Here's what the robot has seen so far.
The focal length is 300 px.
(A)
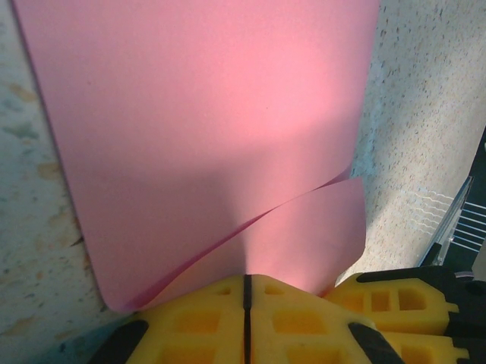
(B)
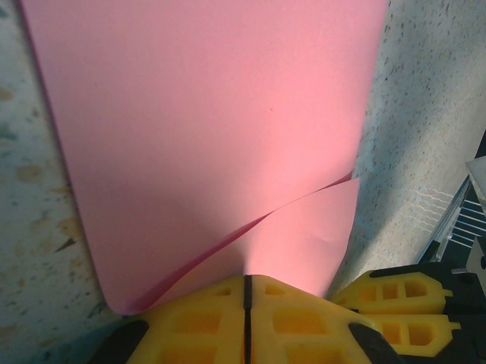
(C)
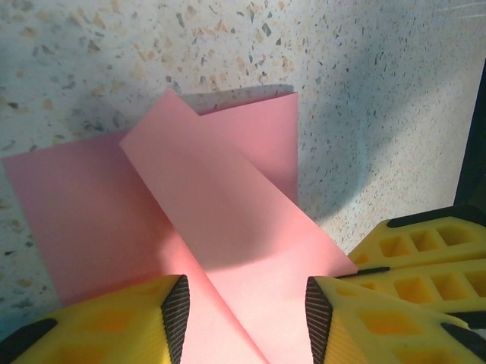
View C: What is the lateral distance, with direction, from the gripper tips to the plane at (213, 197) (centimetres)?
Left: 1.1 centimetres.

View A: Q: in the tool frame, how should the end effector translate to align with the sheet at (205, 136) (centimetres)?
Left: 0.9 centimetres, up: 5.2 centimetres.

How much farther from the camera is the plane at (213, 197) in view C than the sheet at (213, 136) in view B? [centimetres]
2.9 centimetres.

